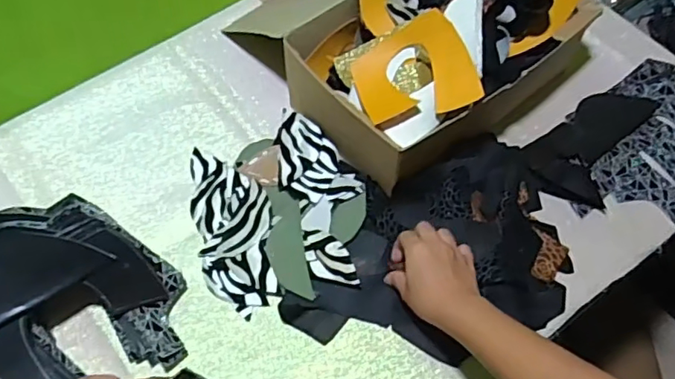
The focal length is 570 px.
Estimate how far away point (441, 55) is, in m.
0.588
